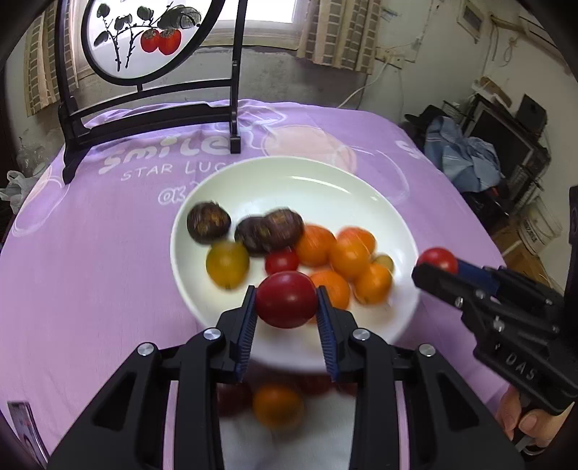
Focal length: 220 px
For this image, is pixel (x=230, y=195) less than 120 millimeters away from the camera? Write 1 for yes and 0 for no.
0
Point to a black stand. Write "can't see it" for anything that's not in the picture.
(x=145, y=116)
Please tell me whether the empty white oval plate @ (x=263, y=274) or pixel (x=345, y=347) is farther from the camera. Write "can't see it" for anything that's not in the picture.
can't see it
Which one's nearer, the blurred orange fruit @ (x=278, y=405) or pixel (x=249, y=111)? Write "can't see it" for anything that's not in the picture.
Looks like the blurred orange fruit @ (x=278, y=405).
